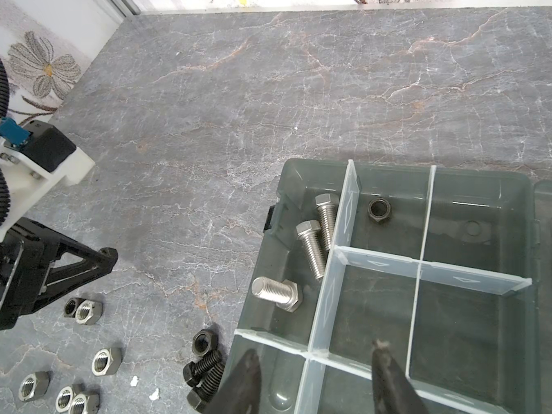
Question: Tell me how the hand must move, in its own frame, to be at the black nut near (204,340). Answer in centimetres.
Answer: Left by 11 centimetres; down by 14 centimetres; forward by 13 centimetres.

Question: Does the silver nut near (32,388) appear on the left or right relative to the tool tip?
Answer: Left.

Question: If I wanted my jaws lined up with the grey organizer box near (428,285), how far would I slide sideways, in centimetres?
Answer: Right by 10 centimetres.

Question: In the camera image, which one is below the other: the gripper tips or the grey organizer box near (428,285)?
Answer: The gripper tips.

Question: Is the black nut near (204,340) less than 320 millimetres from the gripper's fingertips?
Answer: Yes.

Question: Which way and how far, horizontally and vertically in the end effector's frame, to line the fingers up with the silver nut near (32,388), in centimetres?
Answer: Left by 30 centimetres; down by 21 centimetres.

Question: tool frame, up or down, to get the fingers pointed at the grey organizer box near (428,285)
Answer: Down.

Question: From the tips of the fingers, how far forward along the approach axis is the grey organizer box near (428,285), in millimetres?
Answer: 117 millimetres.

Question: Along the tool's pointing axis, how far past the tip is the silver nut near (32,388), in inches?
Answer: 5 inches.

